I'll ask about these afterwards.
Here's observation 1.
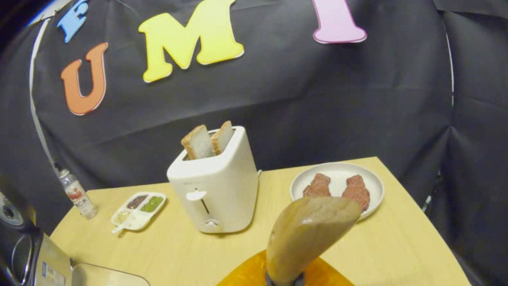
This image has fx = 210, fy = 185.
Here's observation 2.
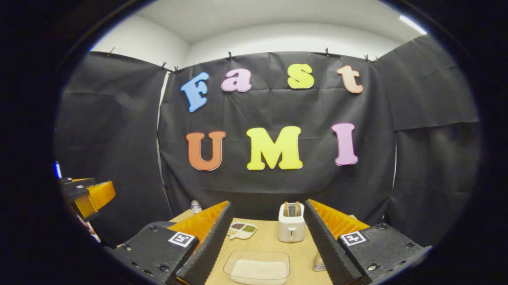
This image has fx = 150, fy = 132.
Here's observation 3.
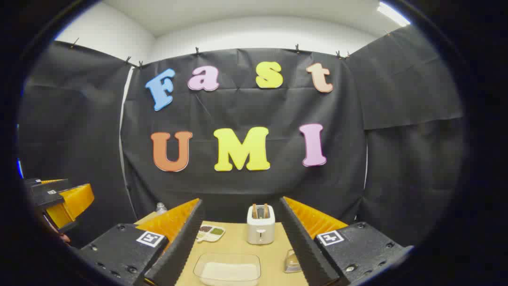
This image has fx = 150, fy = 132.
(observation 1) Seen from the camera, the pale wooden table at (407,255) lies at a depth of 21.0 cm.
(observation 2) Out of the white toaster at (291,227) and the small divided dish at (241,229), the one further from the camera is the small divided dish.
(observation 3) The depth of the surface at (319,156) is 93.4 cm.
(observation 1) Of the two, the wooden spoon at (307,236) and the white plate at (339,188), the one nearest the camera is the wooden spoon.
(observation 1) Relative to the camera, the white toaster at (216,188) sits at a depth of 32.7 cm.
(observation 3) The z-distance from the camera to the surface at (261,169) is 94.3 cm.
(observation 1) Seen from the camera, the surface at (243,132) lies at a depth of 46.3 cm.
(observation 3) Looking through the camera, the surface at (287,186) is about 91.7 cm away.
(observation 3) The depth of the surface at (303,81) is 102.7 cm.
